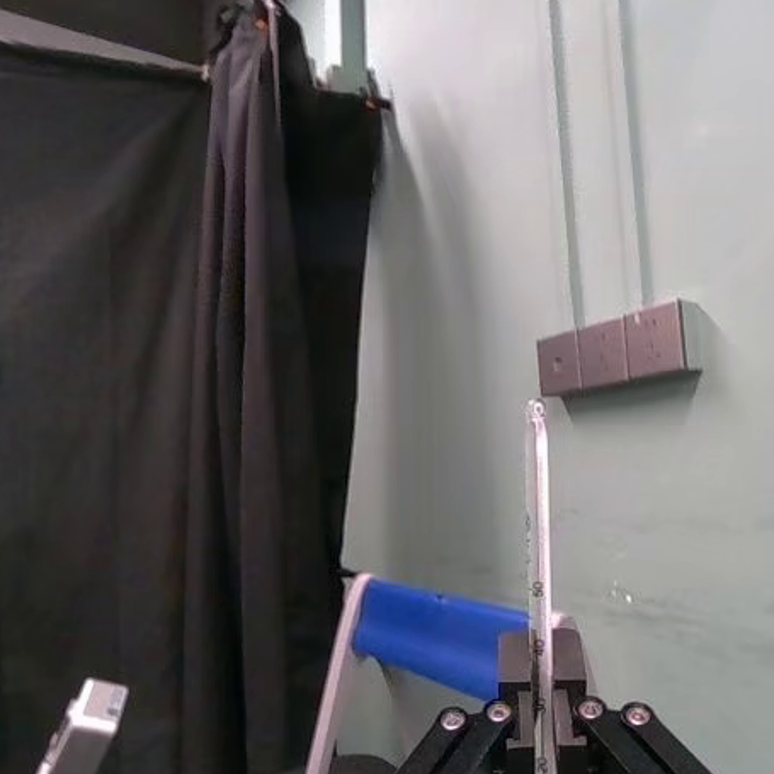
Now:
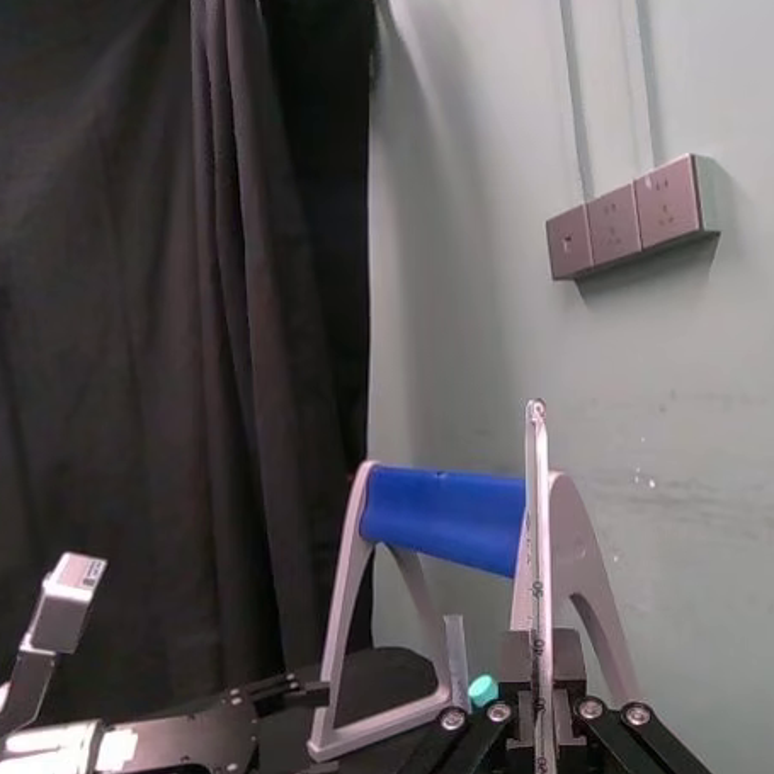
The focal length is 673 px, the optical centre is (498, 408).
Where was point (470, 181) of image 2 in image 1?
[464, 292]
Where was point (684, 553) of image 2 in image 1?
[658, 671]
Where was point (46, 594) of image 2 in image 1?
[73, 724]
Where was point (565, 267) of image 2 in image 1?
[554, 386]
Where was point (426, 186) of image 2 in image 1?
[419, 290]
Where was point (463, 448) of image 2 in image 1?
[440, 545]
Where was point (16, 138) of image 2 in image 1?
[27, 221]
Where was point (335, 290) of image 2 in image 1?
[325, 382]
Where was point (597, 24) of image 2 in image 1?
[594, 171]
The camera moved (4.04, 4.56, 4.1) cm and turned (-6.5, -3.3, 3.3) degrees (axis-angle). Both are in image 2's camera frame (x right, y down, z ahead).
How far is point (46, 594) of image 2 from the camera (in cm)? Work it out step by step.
Same point in image 1: (73, 724)
Lens distortion: small
Without the rotation = (73, 724) rotated by (6.5, 3.3, -3.3) degrees = (158, 647)
Parallax in x = 158 − 46 = 112 px
Pixels from centre = 158 − 498 = -340 px
Depth = (focal length × move right − pixels from centre × move ahead) / parallax = (673 × 4.04 − (-340) × 4.1) / 112 = (2718.92 − (-1394)) / 112 = 4112.92 / 112 = 36.7 cm
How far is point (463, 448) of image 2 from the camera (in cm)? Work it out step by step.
Same point in image 1: (440, 545)
Lens distortion: small
Without the rotation = (440, 545) rotated by (6.5, 3.3, -3.3) degrees = (485, 469)
Parallax in x = 485 − 463 = 22 px
Pixels from centre = 485 − 498 = -13 px
Depth = (focal length × move right − pixels from centre × move ahead) / parallax = (673 × 4.04 − (-13) × 4.1) / 22 = (2718.92 − (-53.3)) / 22 = 2772.22 / 22 = 126.0 cm
